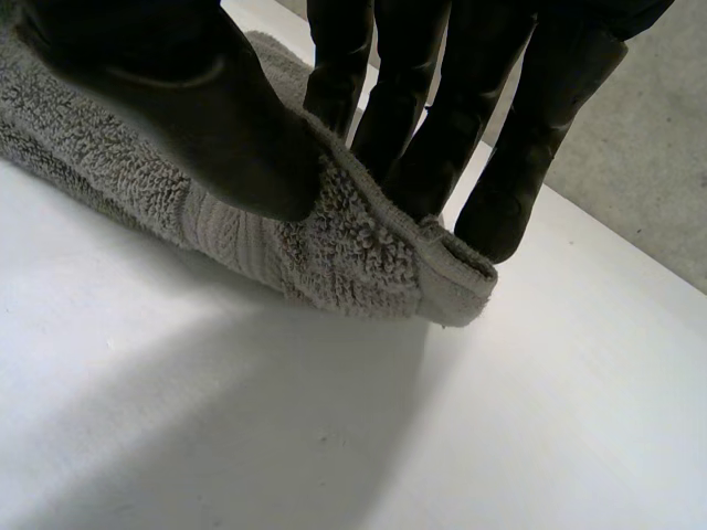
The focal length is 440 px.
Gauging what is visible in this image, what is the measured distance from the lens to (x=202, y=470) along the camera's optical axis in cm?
12.7

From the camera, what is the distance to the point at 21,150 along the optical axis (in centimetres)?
17.5

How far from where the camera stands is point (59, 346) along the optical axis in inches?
5.33

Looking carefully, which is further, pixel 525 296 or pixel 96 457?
pixel 525 296

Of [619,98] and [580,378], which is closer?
[580,378]

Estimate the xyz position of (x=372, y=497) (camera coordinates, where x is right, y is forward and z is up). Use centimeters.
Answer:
(0.8, 14.5, -7.9)

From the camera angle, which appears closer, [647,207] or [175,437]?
[175,437]

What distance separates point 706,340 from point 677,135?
0.253 m

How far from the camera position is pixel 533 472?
0.187 m

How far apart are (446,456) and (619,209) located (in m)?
0.521

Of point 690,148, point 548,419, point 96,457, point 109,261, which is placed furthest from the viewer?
point 690,148

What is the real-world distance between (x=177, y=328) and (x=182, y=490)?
5.7cm

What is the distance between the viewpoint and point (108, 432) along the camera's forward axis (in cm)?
12.4

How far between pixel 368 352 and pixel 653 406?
20.3 cm

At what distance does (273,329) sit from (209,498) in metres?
0.069

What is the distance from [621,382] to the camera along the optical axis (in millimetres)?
275

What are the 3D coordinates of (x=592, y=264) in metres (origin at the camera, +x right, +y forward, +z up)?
(0.236, 0.421, -0.003)

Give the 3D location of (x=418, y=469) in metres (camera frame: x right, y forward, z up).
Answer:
(0.026, 0.162, -0.078)

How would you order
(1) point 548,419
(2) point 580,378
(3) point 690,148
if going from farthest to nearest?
1. (3) point 690,148
2. (2) point 580,378
3. (1) point 548,419

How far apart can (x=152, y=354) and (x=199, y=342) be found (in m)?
0.017

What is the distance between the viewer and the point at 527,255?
1.183 feet

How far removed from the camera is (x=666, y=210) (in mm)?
536

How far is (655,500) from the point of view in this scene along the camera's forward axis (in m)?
0.208
